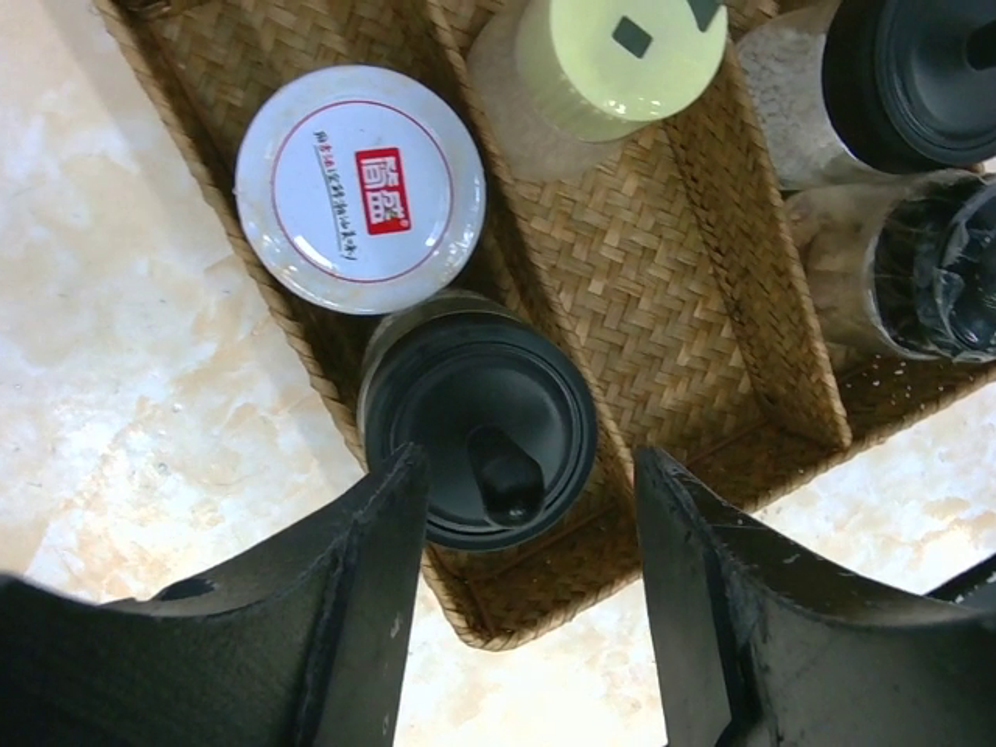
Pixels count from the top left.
> Is the gripper going to be short of the black-lidded jar seen at (475, 389) even after moving 1 centimetre in the direction it points?
yes
> What's the forward offset of the white-lidded jar seen at (360, 179) from the fingertips along the tool axis?
6.3 centimetres along the approach axis.
> pointing line of jaws within 3 centimetres of the white-lidded jar seen at (360, 179)
no
> Figure out whether the black-lidded jar seen at (475, 389) lies left or right of the hand.
left
